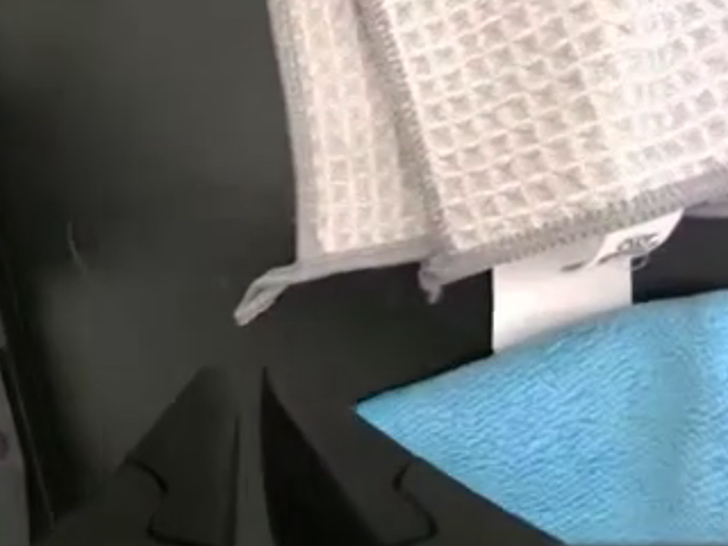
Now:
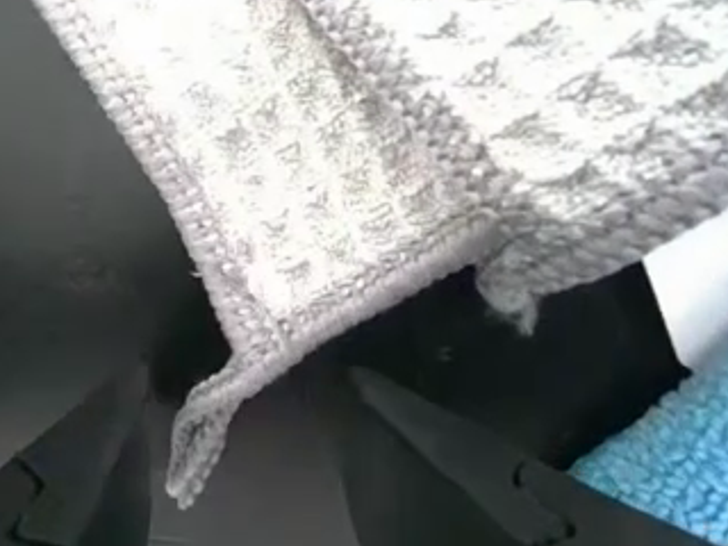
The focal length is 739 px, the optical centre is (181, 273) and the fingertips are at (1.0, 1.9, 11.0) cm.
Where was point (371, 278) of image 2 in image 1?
[374, 252]
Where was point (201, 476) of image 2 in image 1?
[260, 304]
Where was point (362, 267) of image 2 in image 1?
[372, 245]
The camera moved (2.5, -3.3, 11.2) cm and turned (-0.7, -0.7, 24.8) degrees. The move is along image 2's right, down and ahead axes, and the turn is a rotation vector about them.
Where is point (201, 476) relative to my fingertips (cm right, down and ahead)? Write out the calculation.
Match in image 1: (260, 304)
Lens distortion: small
Without the rotation = (260, 304) rotated by (0.7, 0.7, -24.8) degrees = (273, 257)
Parallax in y = 257 - 476 = -219 px
Pixels from centre = 257 - 273 = -16 px
Depth = (focal length × move down - pixels from centre × move ahead) / parallax = (739 × (-3.3) - (-16) × 11.2) / (-219) = (-2438.7 - (-179.2)) / (-219) = -2259.5 / (-219) = 10.3 cm
Right of the camera = (x - centre x) × depth / focal length = (201 - 181) × 10.3 / 739 = 0.3 cm
Down from the camera = (y - centre y) × depth / focal length = (476 - 273) × 10.3 / 739 = 2.8 cm
From the fingertips = (right, down, depth) - fingertips = (0.3, 2.8, 10.3) - (1.0, 1.9, 11.0) = (-0.7, 0.9, -0.7) cm
Between the fingers? yes
